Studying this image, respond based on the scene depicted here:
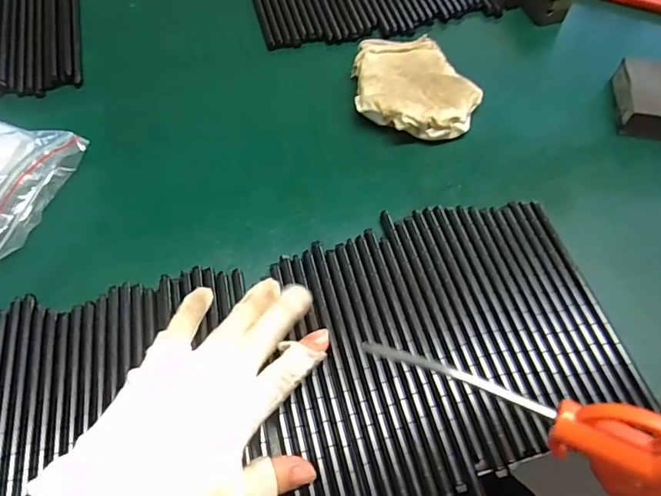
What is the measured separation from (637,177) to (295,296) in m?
0.29

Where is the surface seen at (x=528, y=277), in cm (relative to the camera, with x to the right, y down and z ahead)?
(13.5, 2.0, 32.1)

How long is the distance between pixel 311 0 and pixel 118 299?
1.147 feet

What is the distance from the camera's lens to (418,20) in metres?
0.46

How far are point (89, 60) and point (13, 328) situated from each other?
0.26 meters

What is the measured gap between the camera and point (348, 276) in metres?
0.32

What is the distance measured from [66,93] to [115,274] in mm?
197

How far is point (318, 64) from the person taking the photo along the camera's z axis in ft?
1.44

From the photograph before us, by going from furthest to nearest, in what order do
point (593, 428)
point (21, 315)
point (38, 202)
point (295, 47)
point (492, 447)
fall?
point (295, 47) > point (38, 202) > point (21, 315) > point (492, 447) > point (593, 428)

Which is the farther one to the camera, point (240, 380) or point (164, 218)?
point (164, 218)

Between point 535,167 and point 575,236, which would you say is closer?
point 575,236

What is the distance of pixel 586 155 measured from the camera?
0.38 meters

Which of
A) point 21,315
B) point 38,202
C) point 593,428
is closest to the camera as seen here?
point 593,428

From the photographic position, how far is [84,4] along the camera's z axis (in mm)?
480

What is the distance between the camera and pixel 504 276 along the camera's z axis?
12.70 inches

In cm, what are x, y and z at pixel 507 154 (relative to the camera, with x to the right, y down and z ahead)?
(14.7, -7.8, 39.0)

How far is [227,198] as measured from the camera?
1.205 feet

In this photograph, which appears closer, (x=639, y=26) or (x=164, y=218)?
(x=164, y=218)

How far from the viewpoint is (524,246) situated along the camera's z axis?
33.5 centimetres

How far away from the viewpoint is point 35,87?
16.37 inches

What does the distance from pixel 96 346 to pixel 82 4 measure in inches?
14.68

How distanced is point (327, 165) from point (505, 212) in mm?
141

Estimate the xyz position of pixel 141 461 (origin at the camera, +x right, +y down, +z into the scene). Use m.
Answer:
(-0.094, 0.106, 0.233)
